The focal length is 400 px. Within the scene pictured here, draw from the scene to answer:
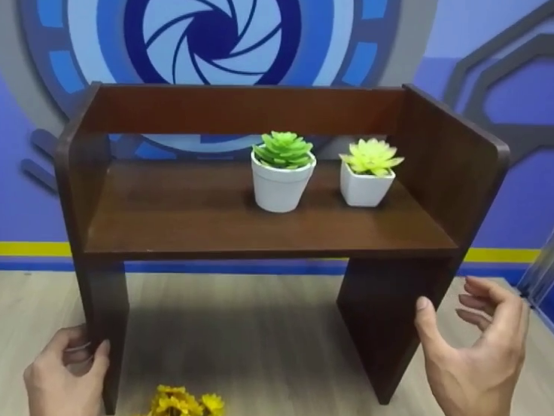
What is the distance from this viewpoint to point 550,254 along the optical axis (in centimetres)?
85.9

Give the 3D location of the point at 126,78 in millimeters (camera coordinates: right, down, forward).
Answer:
(-219, -191, 559)

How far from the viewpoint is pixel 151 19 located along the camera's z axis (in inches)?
20.55

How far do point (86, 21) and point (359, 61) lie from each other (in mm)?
389

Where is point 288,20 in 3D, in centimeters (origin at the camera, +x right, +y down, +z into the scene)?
(1.4, -25.6, 55.9)

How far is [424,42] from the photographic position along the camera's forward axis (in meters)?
0.61

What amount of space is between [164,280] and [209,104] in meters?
0.36

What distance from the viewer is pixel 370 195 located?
480 mm

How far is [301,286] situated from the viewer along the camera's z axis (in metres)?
0.79

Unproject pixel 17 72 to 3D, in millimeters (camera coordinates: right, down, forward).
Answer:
(-373, -198, 523)

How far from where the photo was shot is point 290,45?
58.0cm

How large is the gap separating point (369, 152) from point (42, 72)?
46.2 centimetres

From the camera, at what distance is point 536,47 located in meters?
0.64

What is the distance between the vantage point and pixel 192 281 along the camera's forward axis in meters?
0.76

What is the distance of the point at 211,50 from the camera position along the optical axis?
562 mm

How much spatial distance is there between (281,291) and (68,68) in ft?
1.74
